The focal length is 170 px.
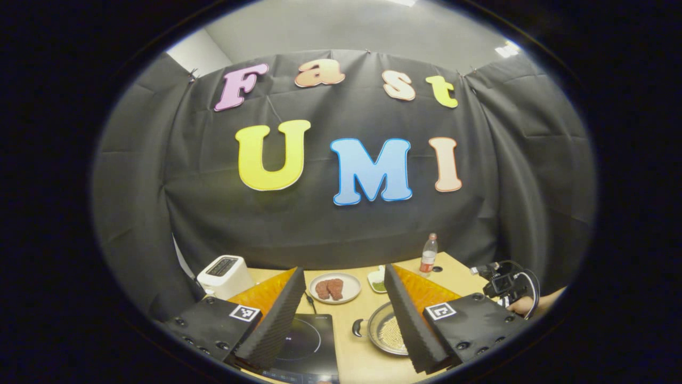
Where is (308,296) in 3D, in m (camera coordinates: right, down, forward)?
(-0.120, 0.432, 0.506)

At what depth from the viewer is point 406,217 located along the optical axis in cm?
73.7

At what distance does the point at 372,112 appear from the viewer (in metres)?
0.709

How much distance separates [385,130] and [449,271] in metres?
0.805

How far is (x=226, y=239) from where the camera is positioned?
675mm

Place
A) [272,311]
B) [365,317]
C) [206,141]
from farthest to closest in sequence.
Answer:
[206,141] → [365,317] → [272,311]

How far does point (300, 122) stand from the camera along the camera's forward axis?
2.232ft

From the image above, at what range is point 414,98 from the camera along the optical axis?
72.1cm

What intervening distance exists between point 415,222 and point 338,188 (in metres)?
0.410

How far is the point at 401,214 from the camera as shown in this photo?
0.734 metres

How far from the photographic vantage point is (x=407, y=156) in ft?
2.362

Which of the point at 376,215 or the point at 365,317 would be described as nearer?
the point at 365,317

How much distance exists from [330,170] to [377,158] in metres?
0.217

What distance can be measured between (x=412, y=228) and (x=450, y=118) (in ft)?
2.443

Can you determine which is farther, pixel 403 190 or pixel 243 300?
pixel 403 190

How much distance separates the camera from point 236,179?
651mm

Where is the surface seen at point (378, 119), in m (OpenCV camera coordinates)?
(0.176, -0.394, 0.713)

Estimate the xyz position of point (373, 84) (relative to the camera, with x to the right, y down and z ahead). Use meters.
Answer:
(0.168, -0.653, 0.700)

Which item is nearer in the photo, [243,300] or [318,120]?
[243,300]

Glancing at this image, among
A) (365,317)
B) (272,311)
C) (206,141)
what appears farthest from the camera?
(206,141)

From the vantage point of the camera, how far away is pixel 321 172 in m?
0.700

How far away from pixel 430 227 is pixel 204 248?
122.2 cm

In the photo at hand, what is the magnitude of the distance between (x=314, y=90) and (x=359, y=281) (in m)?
1.012
